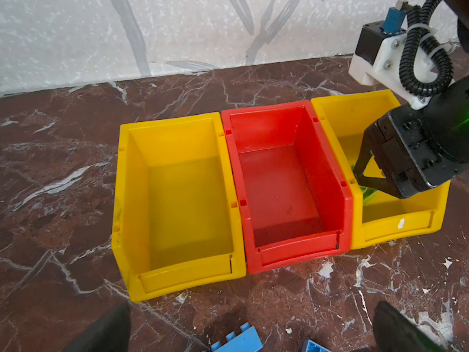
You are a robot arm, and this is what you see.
Which direction, right or left, gets the yellow bin @ [177, 229] over to the red bin @ [293, 192]? -> right
Is the red bin @ [293, 192] too wide to fit between the fingers when they open to 300 mm? -> nope
I need to know whether the yellow bin @ [177, 229] is too wide for fingers that open to 93 mm. Is it? -> yep
